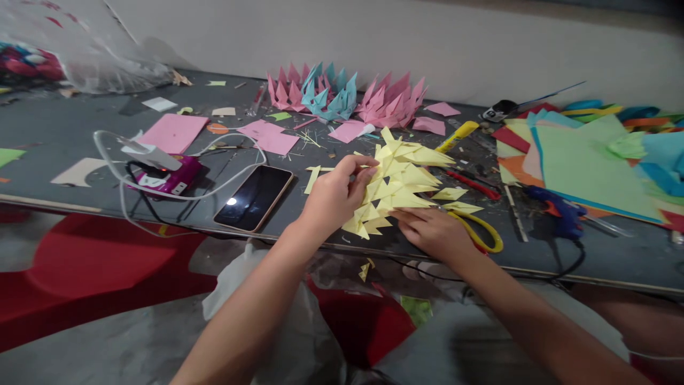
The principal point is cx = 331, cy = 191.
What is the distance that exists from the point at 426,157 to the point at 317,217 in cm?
15.9

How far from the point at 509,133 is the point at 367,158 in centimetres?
54.5

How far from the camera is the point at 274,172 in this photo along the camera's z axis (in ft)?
1.050

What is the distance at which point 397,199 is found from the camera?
0.653 ft

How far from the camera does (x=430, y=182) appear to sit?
0.651 feet

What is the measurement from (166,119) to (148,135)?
66 mm

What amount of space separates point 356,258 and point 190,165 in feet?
2.892

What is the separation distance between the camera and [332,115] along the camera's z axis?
1.363 ft

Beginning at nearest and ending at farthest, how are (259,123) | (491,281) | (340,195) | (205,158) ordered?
(340,195) < (491,281) < (205,158) < (259,123)

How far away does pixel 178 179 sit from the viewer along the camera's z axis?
0.905ft

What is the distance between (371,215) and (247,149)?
12.45 inches

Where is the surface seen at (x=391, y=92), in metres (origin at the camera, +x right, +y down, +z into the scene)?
(0.158, -0.347, 0.445)

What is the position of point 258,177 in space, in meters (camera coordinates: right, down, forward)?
(-0.133, -0.036, 0.311)

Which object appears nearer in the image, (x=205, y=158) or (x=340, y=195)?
(x=340, y=195)

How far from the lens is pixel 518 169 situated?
392 mm

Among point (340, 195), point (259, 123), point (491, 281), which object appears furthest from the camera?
point (259, 123)

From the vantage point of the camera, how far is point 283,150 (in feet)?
1.199

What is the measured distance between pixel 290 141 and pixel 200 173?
0.198 meters

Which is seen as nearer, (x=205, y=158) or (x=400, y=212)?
(x=400, y=212)

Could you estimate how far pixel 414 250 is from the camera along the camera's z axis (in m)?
0.266

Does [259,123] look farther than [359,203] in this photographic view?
Yes

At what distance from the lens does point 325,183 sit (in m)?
0.170

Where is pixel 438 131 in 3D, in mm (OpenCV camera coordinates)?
(282, -211, 442)
